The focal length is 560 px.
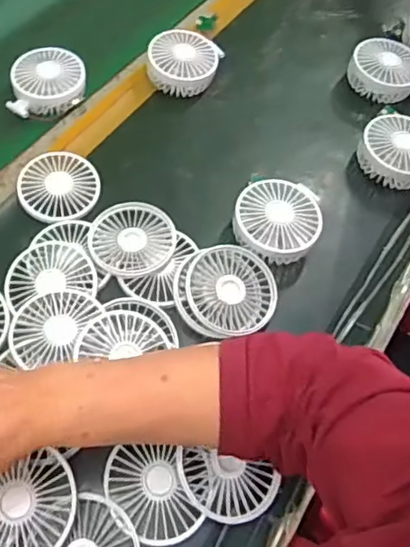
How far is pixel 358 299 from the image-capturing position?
59.1 centimetres

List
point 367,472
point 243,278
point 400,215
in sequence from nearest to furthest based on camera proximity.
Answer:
1. point 367,472
2. point 243,278
3. point 400,215

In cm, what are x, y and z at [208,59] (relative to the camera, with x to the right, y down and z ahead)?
(0.4, -27.1, 67.1)

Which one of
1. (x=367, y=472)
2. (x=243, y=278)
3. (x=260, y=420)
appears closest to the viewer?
(x=367, y=472)

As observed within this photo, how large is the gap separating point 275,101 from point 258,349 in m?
0.389

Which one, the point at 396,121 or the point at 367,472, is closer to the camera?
the point at 367,472

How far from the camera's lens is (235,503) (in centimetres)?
48.9

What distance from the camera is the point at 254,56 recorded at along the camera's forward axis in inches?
28.46

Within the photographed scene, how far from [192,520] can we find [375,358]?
197 mm

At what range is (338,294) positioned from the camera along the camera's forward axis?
596 millimetres

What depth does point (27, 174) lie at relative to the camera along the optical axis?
23.27 inches

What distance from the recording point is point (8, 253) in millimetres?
554

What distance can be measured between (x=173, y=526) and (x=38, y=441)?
15.5 cm

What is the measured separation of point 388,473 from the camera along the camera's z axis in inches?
12.34

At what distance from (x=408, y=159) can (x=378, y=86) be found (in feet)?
0.407

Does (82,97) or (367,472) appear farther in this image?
(82,97)

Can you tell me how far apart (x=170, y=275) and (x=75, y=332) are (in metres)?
0.114

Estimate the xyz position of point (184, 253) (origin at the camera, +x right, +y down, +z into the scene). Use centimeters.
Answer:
(-2.2, -2.4, 58.2)

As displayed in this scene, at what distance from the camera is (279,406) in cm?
39.7

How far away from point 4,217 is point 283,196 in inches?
11.65

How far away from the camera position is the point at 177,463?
1.577ft

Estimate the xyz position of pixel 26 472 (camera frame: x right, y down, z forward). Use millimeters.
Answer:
(-143, 153, 459)
